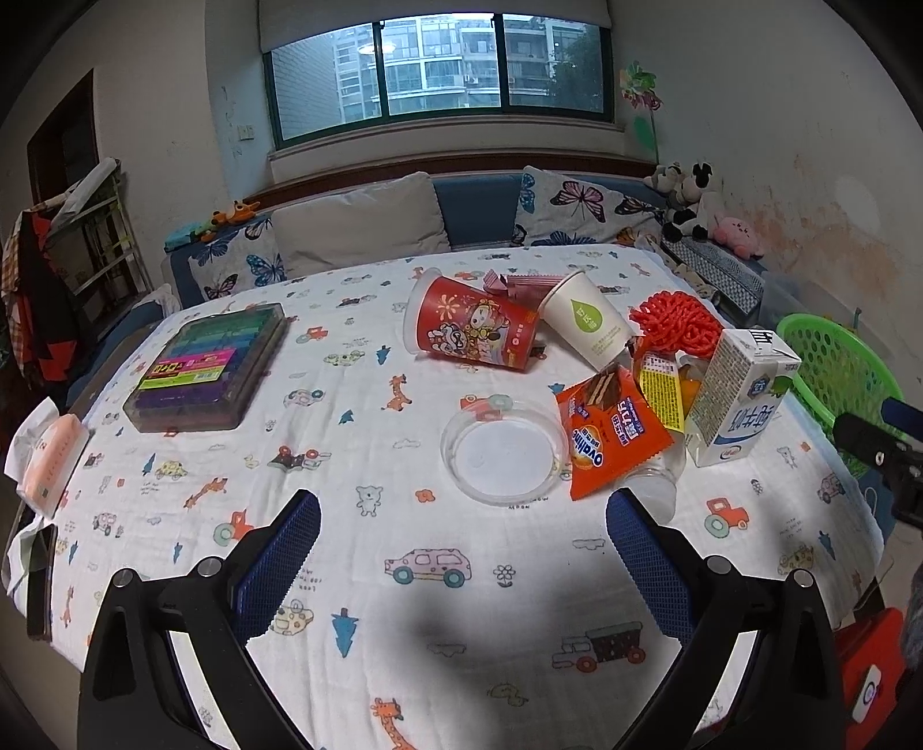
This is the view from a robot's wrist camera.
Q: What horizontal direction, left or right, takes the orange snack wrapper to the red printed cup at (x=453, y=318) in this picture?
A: left
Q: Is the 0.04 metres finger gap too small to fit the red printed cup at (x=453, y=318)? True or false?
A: true
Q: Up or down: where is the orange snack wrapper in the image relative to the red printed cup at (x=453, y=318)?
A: down
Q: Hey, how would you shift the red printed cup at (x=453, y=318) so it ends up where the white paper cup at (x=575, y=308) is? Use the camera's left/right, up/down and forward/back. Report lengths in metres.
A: 0.109 metres to the right, 0.009 metres up, 0.014 metres back
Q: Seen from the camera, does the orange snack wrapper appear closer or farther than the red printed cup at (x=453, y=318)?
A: closer
